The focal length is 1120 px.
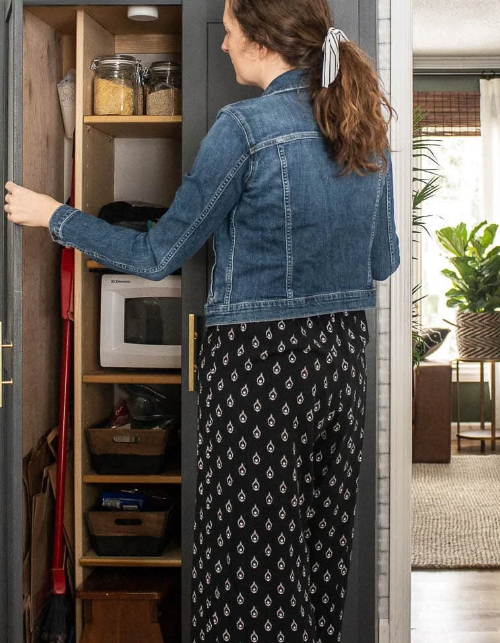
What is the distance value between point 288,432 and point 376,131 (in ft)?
1.96

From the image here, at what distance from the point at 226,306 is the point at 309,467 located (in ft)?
1.18

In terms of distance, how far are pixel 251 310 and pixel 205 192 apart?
0.80ft

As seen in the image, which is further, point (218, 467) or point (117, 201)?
point (117, 201)

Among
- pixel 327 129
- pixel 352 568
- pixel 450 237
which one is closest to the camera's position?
pixel 327 129

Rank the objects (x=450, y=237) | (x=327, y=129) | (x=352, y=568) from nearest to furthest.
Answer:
(x=327, y=129) < (x=352, y=568) < (x=450, y=237)

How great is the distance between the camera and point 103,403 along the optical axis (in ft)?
10.2

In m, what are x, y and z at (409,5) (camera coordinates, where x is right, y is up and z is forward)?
(0.46, 0.90, 3.14)

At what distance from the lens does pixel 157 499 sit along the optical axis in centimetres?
287

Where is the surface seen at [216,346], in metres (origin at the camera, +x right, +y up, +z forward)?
(-0.07, -0.05, 2.22)

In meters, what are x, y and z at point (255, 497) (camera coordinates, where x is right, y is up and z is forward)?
(0.01, -0.33, 2.15)

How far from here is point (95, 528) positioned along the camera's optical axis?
2.84m

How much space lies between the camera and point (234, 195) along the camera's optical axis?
6.88 feet

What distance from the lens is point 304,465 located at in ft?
7.21

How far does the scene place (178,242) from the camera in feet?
6.96

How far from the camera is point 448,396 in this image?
6.54 meters

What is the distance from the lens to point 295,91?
212 centimetres

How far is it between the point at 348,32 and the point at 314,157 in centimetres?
64

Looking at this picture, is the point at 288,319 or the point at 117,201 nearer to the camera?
the point at 288,319

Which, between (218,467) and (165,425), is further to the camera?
(165,425)

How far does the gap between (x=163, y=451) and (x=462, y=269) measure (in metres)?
4.70

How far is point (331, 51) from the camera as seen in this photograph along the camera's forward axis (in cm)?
206

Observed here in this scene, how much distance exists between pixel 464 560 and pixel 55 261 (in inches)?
85.4
